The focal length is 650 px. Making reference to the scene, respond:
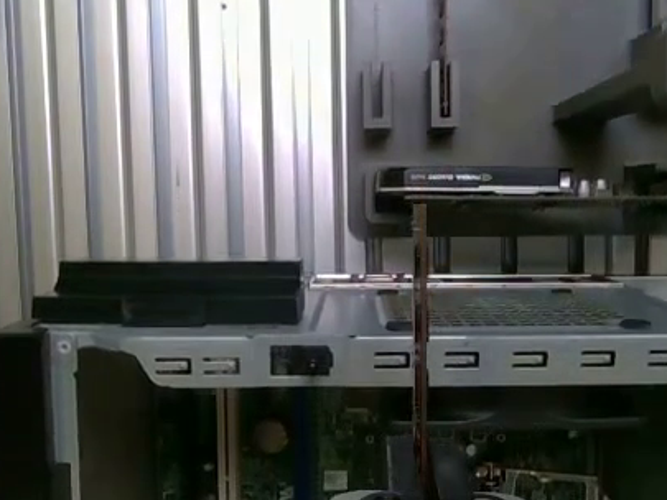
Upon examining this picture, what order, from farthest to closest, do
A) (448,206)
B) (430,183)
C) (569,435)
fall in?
1. (569,435)
2. (448,206)
3. (430,183)

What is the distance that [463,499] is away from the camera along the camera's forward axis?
0.12 metres

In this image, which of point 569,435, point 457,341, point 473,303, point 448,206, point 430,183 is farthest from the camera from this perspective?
point 569,435

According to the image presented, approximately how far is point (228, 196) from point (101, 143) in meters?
0.08

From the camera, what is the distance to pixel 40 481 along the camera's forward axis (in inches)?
8.39

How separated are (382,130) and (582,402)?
0.19 metres

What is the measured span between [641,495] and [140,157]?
0.32 m

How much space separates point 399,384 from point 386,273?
0.17 m

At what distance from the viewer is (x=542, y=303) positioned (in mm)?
267

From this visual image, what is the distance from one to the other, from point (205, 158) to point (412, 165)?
0.12 meters

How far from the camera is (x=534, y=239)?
1.213ft

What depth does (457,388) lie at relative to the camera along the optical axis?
0.22m

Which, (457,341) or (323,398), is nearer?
(457,341)

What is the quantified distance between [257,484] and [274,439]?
0.098ft

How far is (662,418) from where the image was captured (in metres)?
0.29

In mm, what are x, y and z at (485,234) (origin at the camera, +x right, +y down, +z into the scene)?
(87, -9, 370)

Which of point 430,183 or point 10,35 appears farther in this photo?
point 10,35

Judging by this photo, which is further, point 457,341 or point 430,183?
point 430,183

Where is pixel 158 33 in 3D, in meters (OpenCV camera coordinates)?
(-0.096, -0.120, 0.368)

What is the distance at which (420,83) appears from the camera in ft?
1.18

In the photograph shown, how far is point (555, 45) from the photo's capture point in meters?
0.36

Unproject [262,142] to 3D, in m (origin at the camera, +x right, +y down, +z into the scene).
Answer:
(-0.039, -0.060, 0.369)

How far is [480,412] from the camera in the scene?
221 millimetres
